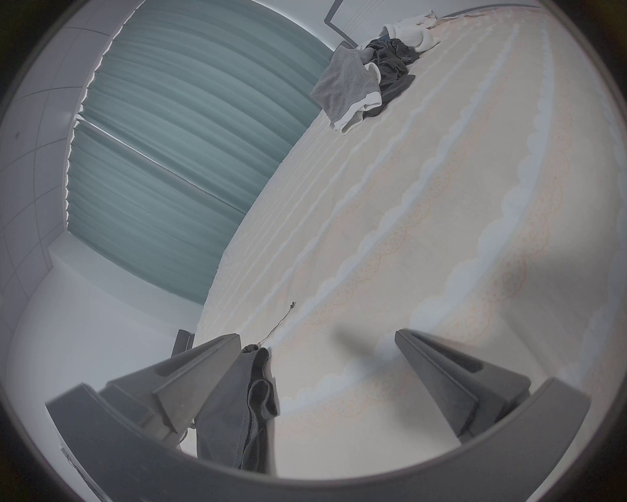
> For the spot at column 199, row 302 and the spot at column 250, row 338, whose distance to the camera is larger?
spot at column 199, row 302
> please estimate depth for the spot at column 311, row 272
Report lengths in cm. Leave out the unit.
18.9
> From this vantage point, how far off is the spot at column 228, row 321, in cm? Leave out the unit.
36.5
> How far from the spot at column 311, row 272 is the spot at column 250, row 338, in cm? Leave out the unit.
15.3
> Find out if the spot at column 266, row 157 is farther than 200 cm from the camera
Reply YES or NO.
NO.
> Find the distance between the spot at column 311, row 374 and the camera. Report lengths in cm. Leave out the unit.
12.0
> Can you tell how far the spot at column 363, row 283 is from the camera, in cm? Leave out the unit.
12.6
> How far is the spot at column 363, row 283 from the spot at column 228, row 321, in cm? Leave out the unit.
36.9
